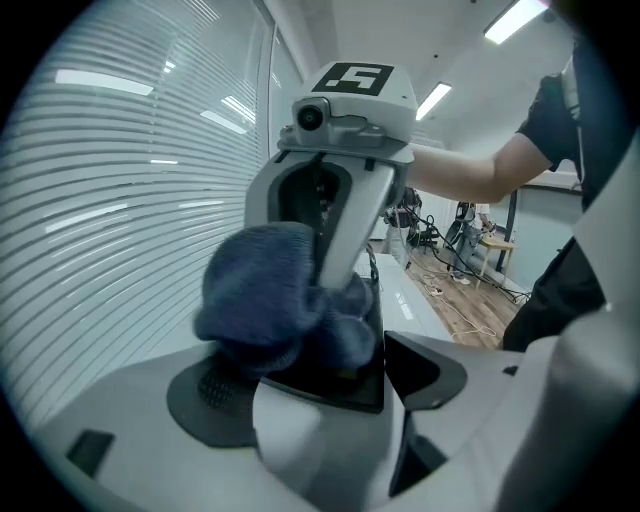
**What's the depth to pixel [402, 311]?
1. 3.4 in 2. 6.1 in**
2

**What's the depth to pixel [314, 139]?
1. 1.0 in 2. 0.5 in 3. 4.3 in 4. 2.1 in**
3

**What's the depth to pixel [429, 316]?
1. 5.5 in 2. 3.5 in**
1

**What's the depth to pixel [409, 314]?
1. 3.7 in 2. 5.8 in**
2

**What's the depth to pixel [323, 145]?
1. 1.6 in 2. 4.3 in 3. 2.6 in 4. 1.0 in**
2

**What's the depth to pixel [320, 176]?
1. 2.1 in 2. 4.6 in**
2

